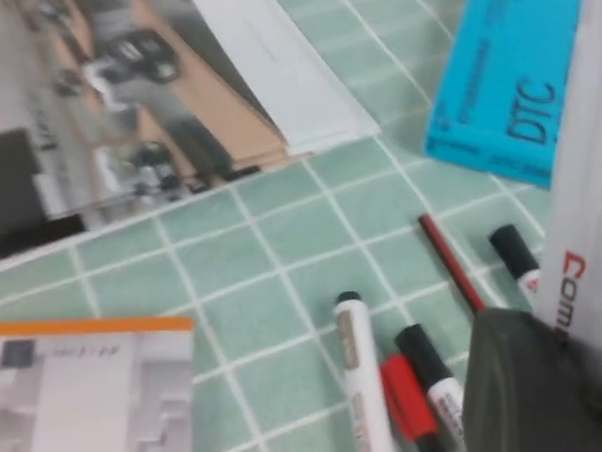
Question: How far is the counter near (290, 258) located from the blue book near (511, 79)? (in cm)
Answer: Around 17.2 centimeters

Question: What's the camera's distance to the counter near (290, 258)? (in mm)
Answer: Around 433 millimeters

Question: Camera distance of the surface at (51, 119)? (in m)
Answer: Around 0.470 meters

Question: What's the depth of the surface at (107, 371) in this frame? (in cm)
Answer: Around 37.1 centimeters

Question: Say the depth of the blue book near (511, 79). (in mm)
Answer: Around 480 millimeters

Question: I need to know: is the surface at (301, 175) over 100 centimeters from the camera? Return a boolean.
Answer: False

